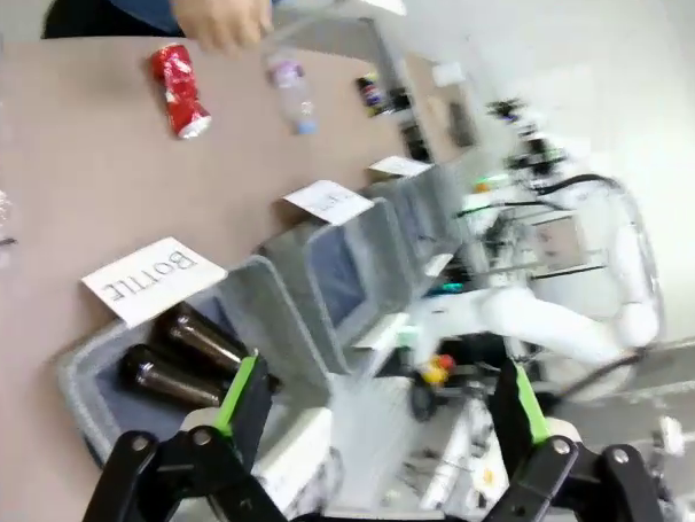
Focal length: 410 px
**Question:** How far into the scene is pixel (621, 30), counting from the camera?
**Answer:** Approx. 2.14 meters.

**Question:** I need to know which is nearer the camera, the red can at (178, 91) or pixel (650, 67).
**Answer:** The red can at (178, 91).

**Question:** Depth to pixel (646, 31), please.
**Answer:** Approx. 2.04 meters.

